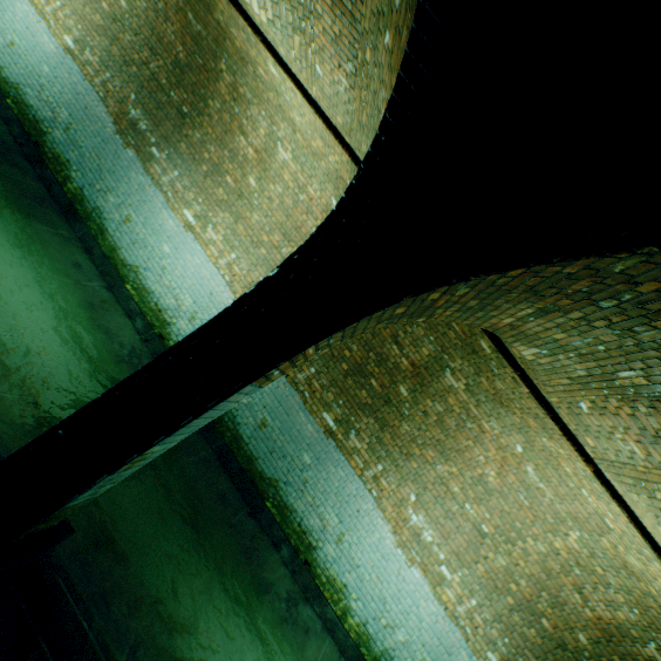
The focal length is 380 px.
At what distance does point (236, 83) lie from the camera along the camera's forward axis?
716 centimetres

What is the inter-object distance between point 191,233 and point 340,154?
3.87m

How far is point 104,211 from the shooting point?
7879 mm

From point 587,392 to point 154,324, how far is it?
712 centimetres

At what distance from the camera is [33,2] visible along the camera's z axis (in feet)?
29.1

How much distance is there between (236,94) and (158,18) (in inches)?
105

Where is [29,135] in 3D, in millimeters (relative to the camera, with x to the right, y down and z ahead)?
(-6326, -4092, 8215)

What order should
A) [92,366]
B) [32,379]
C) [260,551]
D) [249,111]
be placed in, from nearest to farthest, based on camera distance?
[32,379] < [92,366] < [260,551] < [249,111]

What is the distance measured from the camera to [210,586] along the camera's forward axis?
4.86 meters

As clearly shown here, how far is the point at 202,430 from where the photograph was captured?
22.6ft

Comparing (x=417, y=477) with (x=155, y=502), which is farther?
(x=417, y=477)

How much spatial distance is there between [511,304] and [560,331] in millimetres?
676

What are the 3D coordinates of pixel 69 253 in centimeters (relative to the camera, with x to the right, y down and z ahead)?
(-484, -141, 714)

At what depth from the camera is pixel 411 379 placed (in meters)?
6.64

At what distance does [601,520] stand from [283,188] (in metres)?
7.30

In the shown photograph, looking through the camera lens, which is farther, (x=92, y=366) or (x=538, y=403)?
(x=92, y=366)

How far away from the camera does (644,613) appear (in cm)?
522

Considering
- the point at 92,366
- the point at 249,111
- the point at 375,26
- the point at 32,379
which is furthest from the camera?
the point at 249,111

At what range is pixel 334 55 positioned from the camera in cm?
429

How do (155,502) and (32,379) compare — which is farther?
(155,502)

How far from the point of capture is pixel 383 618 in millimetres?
6359

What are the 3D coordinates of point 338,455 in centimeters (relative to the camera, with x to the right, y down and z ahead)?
(15, 234, 691)

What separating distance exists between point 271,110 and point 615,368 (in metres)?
6.51
